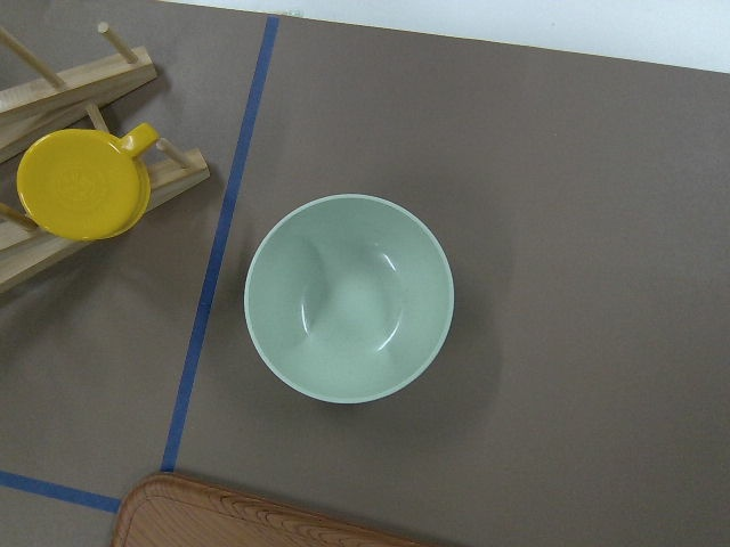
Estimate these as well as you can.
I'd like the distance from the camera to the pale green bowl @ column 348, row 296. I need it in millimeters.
Roughly 386 mm
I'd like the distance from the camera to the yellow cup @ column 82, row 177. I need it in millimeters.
Roughly 316 mm
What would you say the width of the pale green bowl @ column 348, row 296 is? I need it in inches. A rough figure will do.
Roughly 5 in
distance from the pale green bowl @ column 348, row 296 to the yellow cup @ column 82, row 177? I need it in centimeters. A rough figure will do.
Roughly 19 cm
